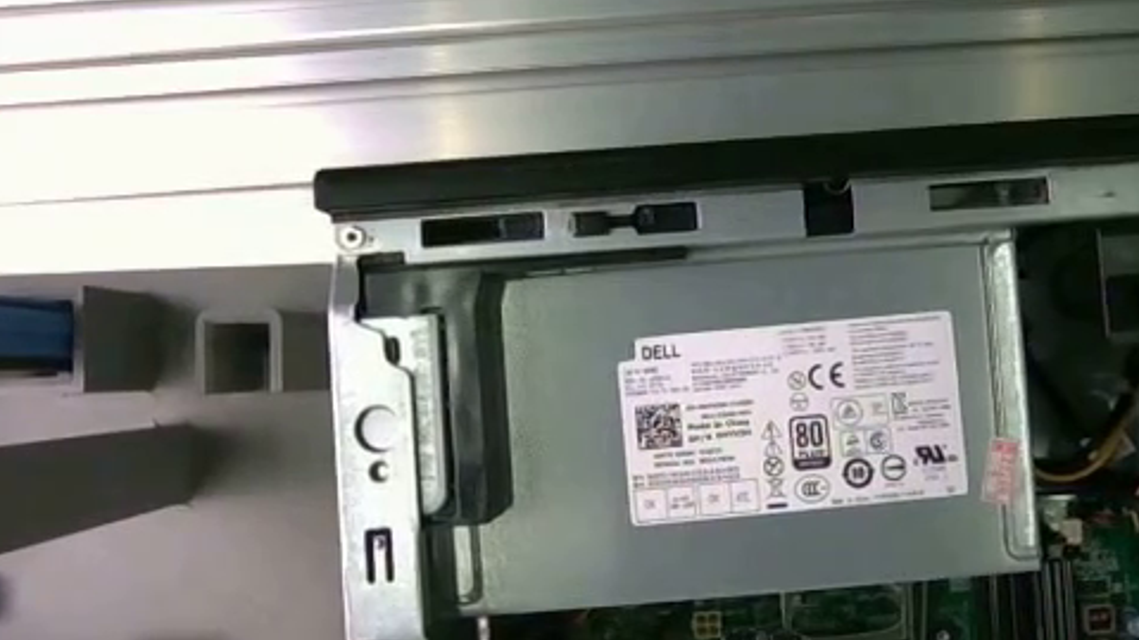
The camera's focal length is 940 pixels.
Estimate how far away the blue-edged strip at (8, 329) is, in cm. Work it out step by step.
Actual size ≈ 2.4 cm
Edges: (8, 298), (8, 372)
Size in the image = 372 - 298 = 74 px
Distance from the camera = focal length × actual size / size in the image = 940 × 2.4 / 74 = 30.5 cm
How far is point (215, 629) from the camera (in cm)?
36.1
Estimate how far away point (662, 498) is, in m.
0.214
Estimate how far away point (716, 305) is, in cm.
21.5
